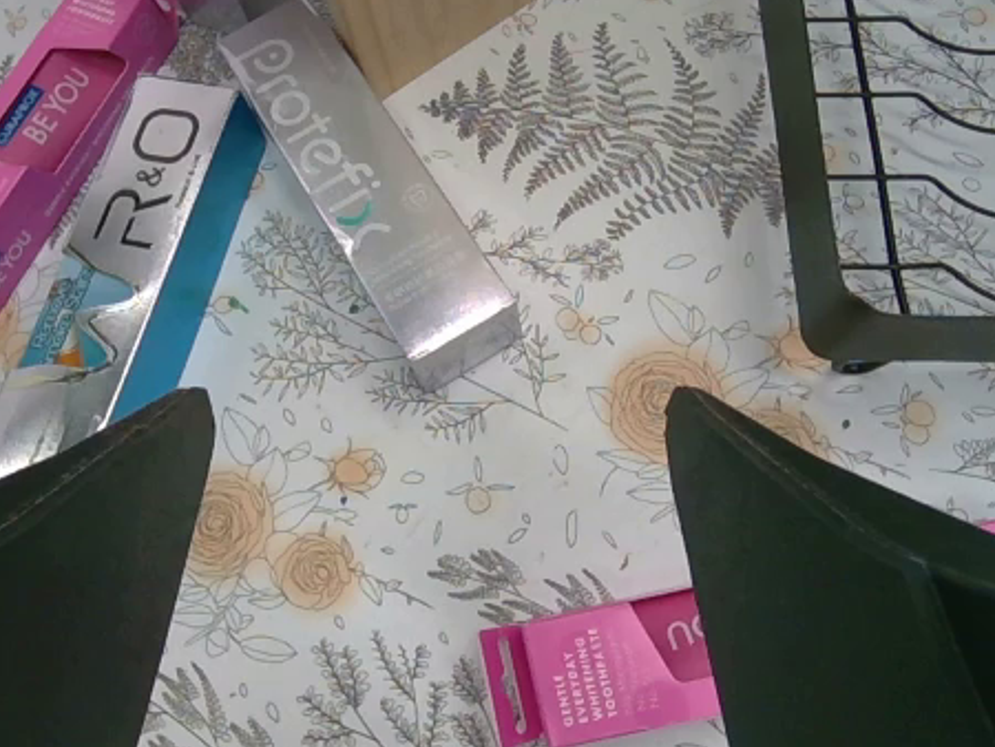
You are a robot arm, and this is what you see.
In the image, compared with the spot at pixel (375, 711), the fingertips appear higher.
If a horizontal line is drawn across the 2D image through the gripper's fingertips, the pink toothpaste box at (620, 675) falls below it.
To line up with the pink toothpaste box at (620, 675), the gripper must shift right.
